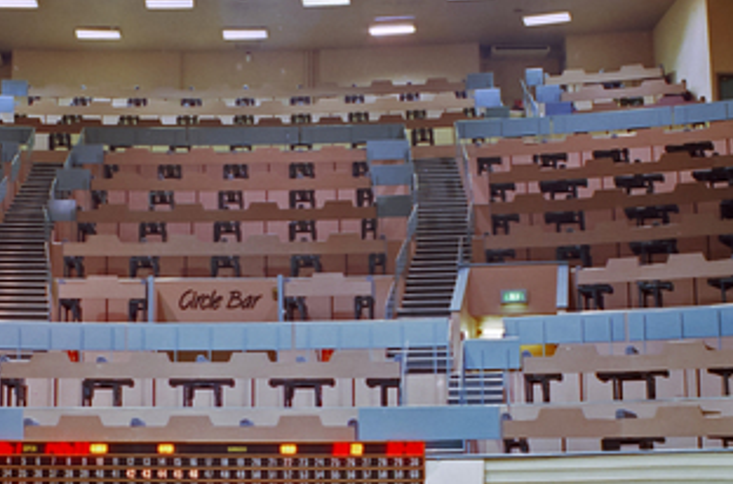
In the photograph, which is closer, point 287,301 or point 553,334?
point 553,334

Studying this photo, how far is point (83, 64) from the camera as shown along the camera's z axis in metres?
28.2

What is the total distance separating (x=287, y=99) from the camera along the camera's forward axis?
26.1 meters

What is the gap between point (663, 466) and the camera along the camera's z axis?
1188cm

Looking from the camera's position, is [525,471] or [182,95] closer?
[525,471]

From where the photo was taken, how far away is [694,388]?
14.3m

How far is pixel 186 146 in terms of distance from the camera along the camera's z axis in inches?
896

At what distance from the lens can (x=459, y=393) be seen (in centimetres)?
1373

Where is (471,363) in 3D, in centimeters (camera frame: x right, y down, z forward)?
(112, 132, 1337)

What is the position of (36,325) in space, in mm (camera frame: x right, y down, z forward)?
(-4018, 1014, 14404)

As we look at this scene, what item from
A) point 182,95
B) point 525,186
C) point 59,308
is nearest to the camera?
point 59,308

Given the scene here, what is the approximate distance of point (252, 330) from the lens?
14514 millimetres

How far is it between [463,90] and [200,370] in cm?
1436

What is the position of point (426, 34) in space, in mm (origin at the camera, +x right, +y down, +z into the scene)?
(1337, -4767, 28283)

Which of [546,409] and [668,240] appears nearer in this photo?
[546,409]

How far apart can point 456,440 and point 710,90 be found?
13.9 meters

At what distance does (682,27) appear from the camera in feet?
85.6

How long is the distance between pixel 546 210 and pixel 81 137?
8.81 meters

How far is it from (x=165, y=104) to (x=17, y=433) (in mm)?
14842

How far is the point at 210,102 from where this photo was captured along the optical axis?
84.5 feet

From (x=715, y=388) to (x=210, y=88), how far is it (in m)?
16.6

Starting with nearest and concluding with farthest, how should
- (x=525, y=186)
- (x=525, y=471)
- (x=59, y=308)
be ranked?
(x=525, y=471), (x=59, y=308), (x=525, y=186)

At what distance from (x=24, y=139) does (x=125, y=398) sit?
915 cm
